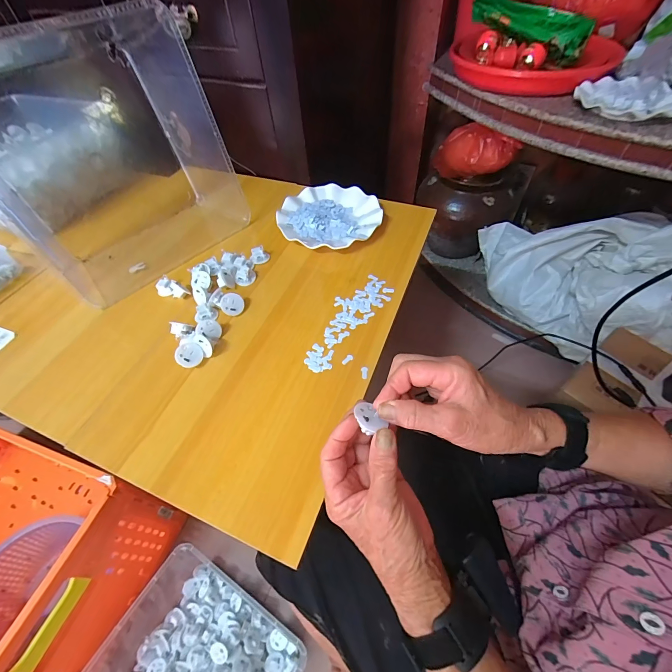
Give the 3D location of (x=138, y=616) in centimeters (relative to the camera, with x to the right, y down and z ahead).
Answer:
(-38.2, 54.1, 63.4)

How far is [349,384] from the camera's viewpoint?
409mm

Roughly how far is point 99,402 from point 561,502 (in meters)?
0.553

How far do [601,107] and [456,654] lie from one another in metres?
0.852

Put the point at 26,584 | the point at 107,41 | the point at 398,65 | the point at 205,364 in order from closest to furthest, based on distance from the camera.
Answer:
1. the point at 205,364
2. the point at 107,41
3. the point at 26,584
4. the point at 398,65

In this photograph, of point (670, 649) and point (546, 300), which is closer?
point (670, 649)

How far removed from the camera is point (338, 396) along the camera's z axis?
402 millimetres

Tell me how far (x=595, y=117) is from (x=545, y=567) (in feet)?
2.455

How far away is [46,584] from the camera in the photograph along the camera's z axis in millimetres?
479

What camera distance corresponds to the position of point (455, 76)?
80.1 cm

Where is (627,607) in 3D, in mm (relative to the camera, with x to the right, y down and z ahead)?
(209, 194, 235)

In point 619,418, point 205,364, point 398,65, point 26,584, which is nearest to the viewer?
point 619,418

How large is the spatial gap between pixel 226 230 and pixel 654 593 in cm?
70.6

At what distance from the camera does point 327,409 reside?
0.393 metres

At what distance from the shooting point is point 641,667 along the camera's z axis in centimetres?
22.0

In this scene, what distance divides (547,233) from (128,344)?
984mm

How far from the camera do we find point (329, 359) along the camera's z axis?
428 millimetres

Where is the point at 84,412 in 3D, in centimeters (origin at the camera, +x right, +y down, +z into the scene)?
(-30.6, 9.3, 40.0)

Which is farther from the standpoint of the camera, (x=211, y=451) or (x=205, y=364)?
(x=205, y=364)

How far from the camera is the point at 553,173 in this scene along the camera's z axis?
42.43 inches

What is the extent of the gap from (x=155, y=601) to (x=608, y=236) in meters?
1.318

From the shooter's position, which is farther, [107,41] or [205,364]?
[107,41]

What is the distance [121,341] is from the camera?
47.0 cm
